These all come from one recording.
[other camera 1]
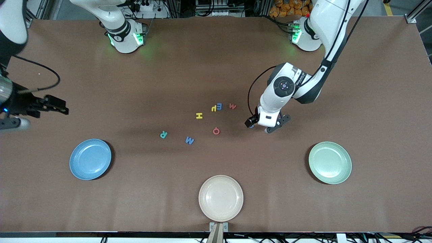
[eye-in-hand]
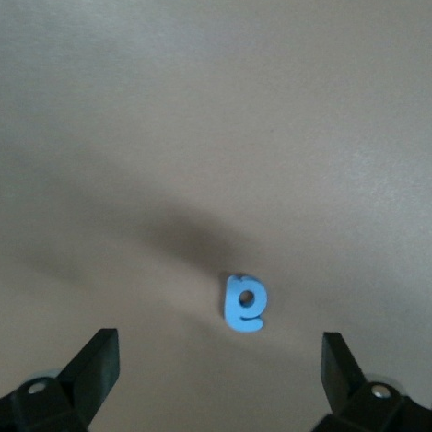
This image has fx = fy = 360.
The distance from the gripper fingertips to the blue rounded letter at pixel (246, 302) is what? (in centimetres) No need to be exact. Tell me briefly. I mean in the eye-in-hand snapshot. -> Close to 5 centimetres.
